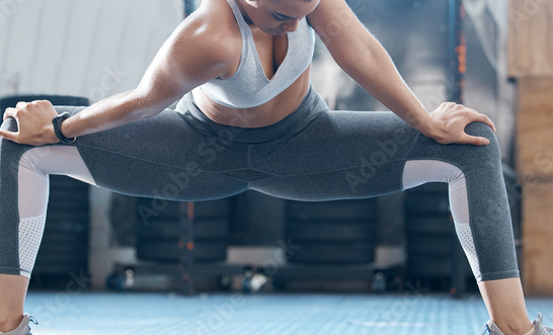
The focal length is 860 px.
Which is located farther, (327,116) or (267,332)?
(267,332)

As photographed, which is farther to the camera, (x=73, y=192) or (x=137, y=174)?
(x=73, y=192)

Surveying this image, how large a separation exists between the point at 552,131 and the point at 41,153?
334 cm

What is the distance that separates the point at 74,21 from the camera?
5.28 meters

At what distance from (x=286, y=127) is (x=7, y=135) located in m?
0.63

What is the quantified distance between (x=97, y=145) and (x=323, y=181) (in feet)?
1.70

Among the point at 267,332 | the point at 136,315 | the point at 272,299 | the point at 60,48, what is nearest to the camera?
the point at 267,332

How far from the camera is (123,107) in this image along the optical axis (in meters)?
1.79

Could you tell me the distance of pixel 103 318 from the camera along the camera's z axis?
11.4 feet

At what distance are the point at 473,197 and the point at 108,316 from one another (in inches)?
82.6

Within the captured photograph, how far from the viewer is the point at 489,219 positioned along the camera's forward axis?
1.86 m

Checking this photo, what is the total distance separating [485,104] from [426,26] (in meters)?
0.58

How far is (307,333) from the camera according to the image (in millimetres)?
2938

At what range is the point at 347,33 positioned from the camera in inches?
72.7

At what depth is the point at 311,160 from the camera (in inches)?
76.6

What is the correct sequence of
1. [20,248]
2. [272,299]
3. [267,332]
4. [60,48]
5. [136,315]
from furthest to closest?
[60,48], [272,299], [136,315], [267,332], [20,248]

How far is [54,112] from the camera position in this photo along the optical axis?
6.35ft

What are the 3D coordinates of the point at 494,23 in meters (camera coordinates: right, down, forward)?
(1.30, -0.86, 5.05)

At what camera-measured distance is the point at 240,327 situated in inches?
122

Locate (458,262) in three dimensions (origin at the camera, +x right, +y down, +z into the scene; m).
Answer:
(0.93, 0.49, 4.39)

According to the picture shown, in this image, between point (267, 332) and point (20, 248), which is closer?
point (20, 248)

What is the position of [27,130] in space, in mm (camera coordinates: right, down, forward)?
(-556, -84, 1920)

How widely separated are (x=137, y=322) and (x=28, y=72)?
249 centimetres
